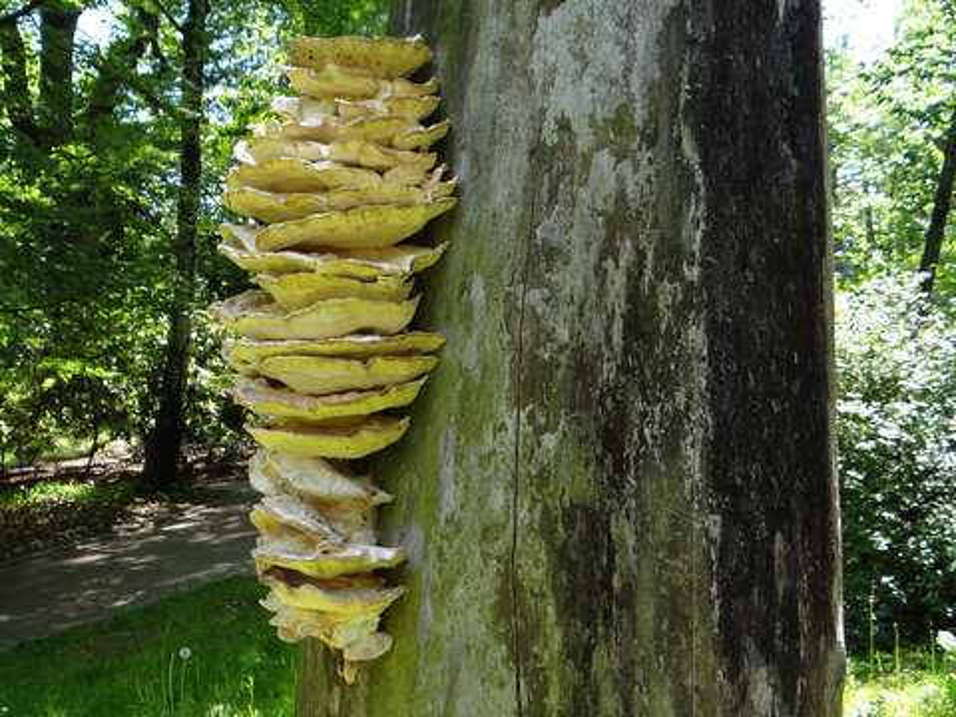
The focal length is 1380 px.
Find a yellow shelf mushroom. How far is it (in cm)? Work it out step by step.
Location: (331, 319)
Edge pixels: (343, 678), (349, 38)
Span in pixels = sqrt((349 - 343)^2 + (678 - 38)^2) = 640 px
Real span ≈ 74.0 cm
Depth = focal length * real span / span in pixels = 1380 * 74.0 / 640 = 159.6 cm
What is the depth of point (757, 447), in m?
1.505
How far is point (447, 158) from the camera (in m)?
1.676
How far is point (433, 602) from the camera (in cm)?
157.9
